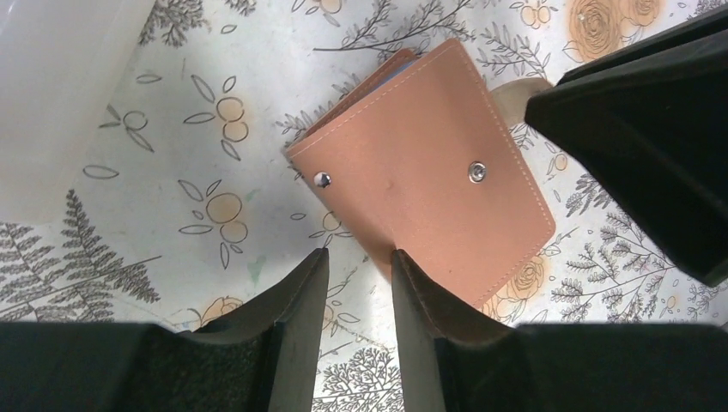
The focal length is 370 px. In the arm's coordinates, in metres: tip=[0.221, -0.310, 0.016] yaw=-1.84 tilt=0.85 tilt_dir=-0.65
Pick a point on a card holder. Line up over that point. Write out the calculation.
Card holder: at (431, 193)
Where the gripper would land: (350, 250)
Error right in the image: about 0.028 m
Error up in the image: about 0.025 m
Image right, in the arm's axes = (cos(yaw), sin(yaw)) = (cos(-1.84), sin(-1.84)) = (-0.266, -0.964)
Image up, in the arm's axes = (-sin(yaw), cos(yaw)) = (0.964, -0.266)
Move = error right * image right + error up * image up = 0.028 * (-0.266, -0.964) + 0.025 * (0.964, -0.266) = (0.017, -0.034) m
New position = tip + move = (0.221, -0.310) + (0.017, -0.034) = (0.238, -0.344) m
Length of the move = sqrt(0.017^2 + (-0.034)^2) = 0.038 m
Already lined up (within 0.02 m)? 0.038 >= 0.02, so no
